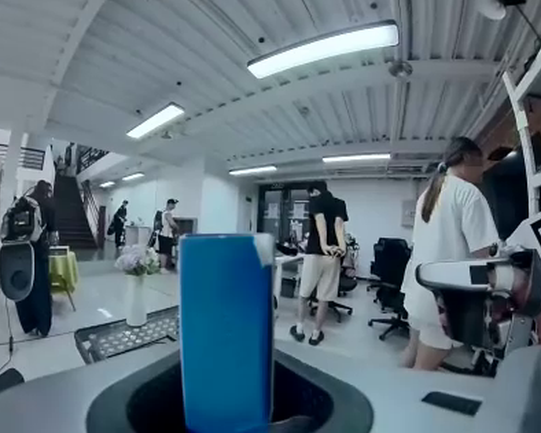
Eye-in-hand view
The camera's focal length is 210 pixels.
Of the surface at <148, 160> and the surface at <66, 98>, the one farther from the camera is the surface at <148, 160>.
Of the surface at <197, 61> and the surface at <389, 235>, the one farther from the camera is the surface at <389, 235>.
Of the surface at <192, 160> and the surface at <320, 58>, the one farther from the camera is the surface at <192, 160>.
